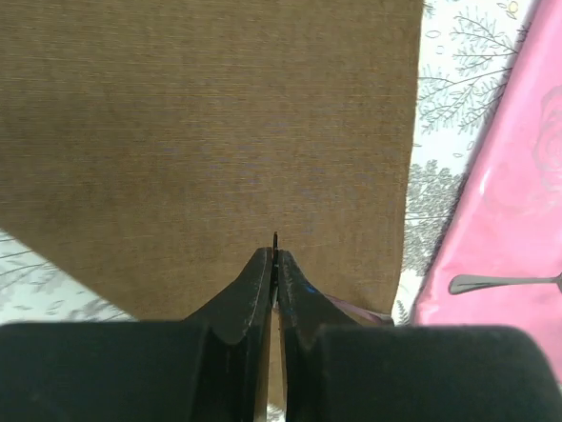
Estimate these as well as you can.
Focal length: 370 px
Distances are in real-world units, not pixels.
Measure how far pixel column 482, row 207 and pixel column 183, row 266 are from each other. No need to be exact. 22 cm
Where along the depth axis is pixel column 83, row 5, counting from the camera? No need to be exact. Looks like 19 cm.
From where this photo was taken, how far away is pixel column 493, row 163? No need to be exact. Pixel column 493, row 163 sits about 27 cm away.
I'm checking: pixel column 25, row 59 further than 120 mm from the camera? yes
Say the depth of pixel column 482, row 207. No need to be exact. That's 28 cm.
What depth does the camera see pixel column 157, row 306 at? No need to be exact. 24 cm.
